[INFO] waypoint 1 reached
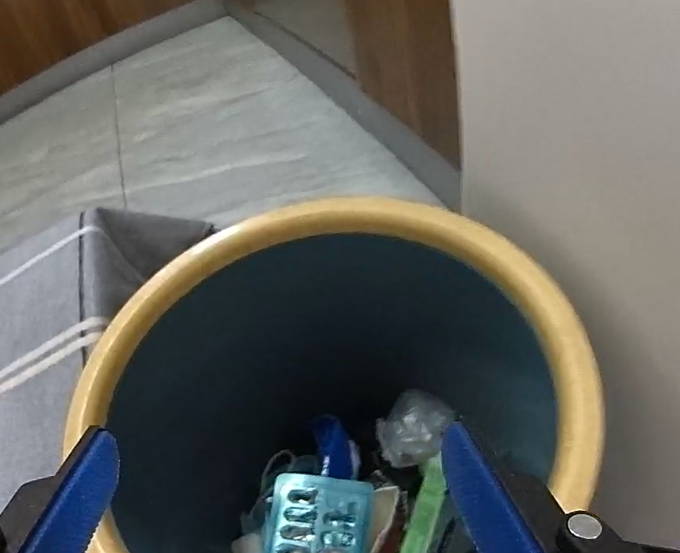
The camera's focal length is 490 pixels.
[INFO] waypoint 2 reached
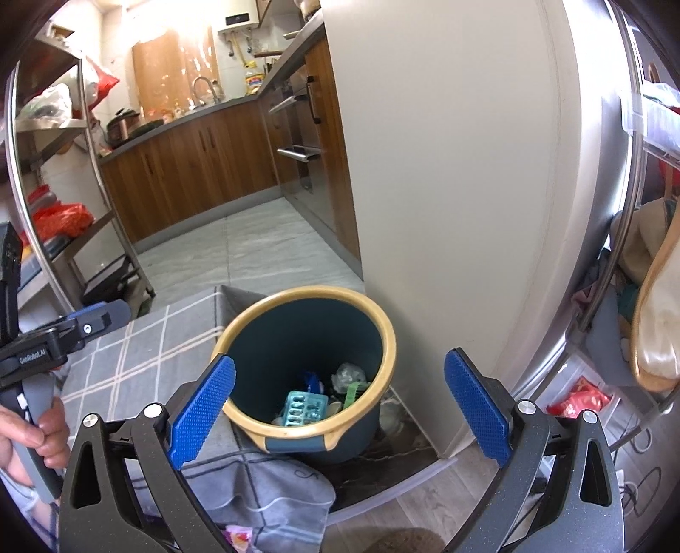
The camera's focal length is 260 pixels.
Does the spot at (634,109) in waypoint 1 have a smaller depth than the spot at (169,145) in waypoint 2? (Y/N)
Y
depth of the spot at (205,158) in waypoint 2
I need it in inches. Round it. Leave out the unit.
56
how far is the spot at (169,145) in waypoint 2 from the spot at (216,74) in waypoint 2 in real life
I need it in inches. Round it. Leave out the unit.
33
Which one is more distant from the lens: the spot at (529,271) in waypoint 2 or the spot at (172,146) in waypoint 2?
spot at (172,146) in waypoint 2
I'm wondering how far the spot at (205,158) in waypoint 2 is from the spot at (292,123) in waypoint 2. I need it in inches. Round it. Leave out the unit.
35
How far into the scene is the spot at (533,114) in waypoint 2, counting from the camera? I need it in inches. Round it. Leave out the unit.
4
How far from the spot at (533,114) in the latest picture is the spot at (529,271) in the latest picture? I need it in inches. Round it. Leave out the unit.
4
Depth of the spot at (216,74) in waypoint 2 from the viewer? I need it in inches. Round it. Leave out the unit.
58
